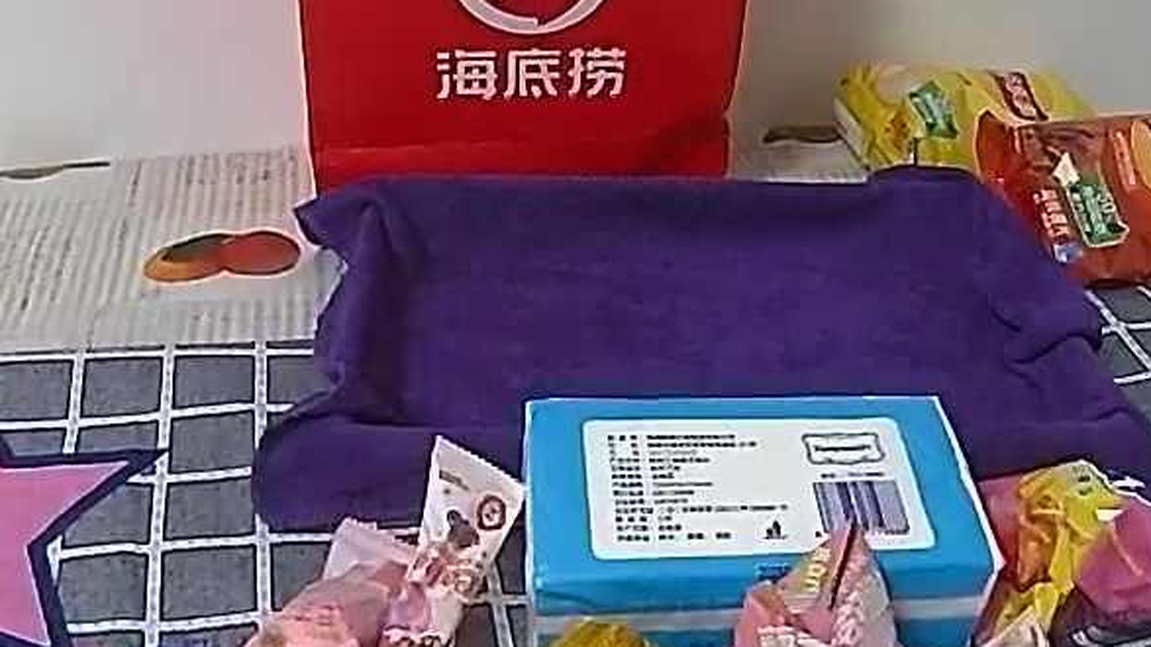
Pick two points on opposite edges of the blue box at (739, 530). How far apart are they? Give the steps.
Real size ≈ 15.5 cm
Endpoints: (530, 532), (987, 529)
Size in the image = √((987 − 530)² + (532 − 529)²) = 457 px
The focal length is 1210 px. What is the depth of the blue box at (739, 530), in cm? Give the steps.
Distance = focal length × real size ÷ size in the image = 1210 × 15.5 ÷ 457 = 41.0 cm
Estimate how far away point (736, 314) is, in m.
0.59
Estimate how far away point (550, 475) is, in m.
0.41
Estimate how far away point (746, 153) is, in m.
0.75
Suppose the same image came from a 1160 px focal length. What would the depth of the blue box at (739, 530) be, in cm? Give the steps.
Distance = focal length × real size ÷ size in the image = 1160 × 15.5 ÷ 457 = 39.3 cm
